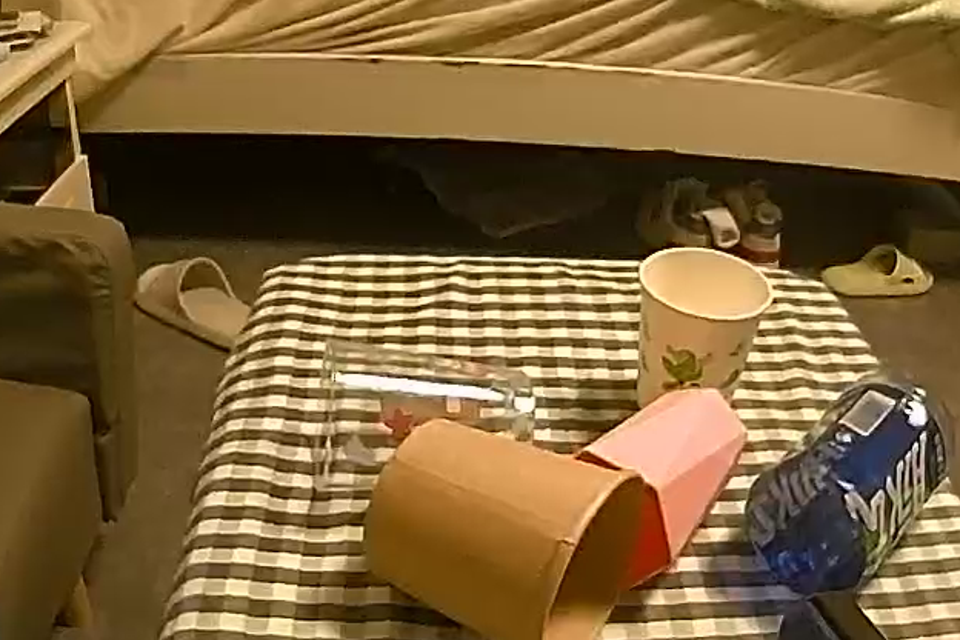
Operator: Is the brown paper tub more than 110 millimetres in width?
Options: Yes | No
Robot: No
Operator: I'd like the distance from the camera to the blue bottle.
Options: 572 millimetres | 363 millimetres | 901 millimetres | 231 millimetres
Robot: 363 millimetres
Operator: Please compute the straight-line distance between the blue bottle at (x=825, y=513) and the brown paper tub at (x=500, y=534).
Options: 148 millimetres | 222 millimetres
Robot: 148 millimetres
